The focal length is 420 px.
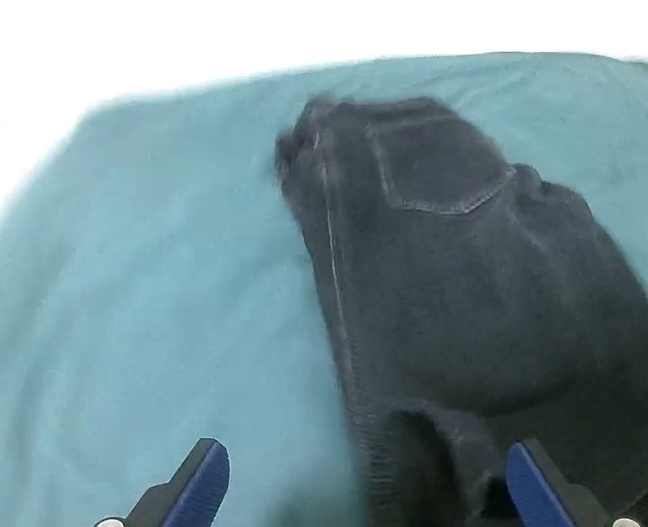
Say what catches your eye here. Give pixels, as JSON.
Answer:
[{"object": "teal sheet", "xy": [132, 316]}]

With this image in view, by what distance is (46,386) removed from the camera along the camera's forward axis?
12.00 inches

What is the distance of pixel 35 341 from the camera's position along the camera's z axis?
1.121 feet

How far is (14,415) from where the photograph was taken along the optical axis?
281mm

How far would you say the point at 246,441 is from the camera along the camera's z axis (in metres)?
0.255
